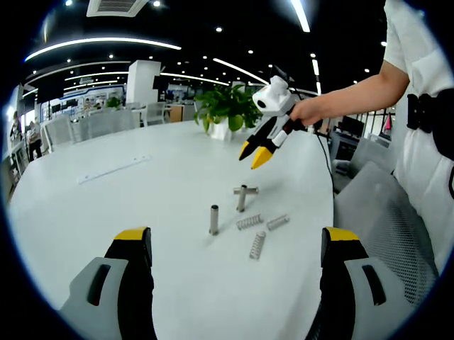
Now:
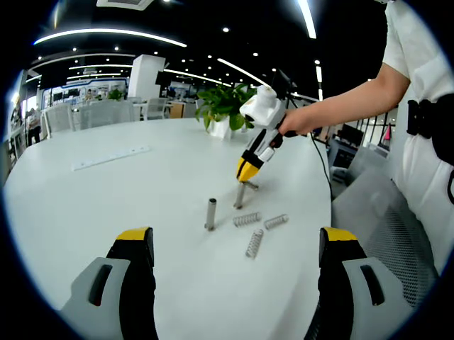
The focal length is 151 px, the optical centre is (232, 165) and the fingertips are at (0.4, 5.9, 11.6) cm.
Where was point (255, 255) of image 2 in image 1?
[258, 257]
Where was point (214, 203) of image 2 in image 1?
[216, 209]
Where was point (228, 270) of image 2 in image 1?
[232, 273]
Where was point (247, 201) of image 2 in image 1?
[249, 204]
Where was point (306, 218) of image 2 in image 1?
[308, 217]
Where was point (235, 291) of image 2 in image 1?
[240, 292]
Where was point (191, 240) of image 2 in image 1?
[194, 245]
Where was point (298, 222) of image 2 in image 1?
[300, 221]
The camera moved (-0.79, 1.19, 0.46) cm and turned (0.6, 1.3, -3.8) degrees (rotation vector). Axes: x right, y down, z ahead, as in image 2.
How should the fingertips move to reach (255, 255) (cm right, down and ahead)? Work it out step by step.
In image 1: (258, 257)
Lens distortion: too large to triangulate
Depth by eye ≈ 19.3 cm
Right of the camera ≈ 3.3 cm
Down from the camera ≈ 13.3 cm
Offset = (right, down, depth) − fingertips = (3.3, 13.3, 19.3) − (0.4, 5.9, 11.6) = (2.9, 7.4, 7.7) cm
Is that point where the fingertips would close? no
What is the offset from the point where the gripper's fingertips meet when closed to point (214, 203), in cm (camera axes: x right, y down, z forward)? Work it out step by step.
In image 1: (216, 209)
Lens distortion: small
Without the rotation = (216, 209) rotated by (-0.6, -1.3, 3.8) degrees = (210, 210)
Disparity in y = 210 − 203 = 7 px, too small to triangulate
Depth by eye ≈ 20.4 cm
Right of the camera ≈ -2.6 cm
Down from the camera ≈ 5.3 cm
Offset = (right, down, depth) − fingertips = (-2.6, 5.3, 20.4) − (0.4, 5.9, 11.6) = (-3.0, -0.6, 8.8) cm
Is that point where the fingertips would close? no
